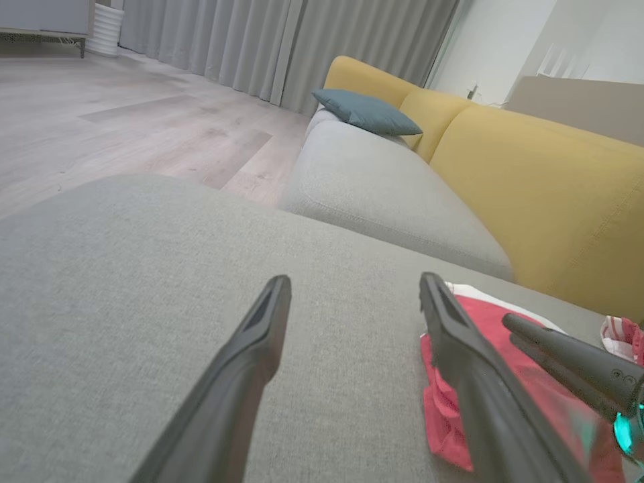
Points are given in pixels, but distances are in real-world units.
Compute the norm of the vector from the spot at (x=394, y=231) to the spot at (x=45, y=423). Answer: 60.2 centimetres.
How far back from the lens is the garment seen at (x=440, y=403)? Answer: 21.7 centimetres.
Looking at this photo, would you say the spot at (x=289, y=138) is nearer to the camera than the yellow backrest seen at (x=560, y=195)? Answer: No.
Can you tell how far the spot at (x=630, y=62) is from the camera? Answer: 129.9 centimetres.
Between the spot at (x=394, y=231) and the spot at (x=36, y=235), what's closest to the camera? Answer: The spot at (x=36, y=235).
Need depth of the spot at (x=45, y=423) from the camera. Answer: 17.0 centimetres.
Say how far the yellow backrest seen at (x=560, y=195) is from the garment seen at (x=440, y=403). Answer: 73.5 centimetres.
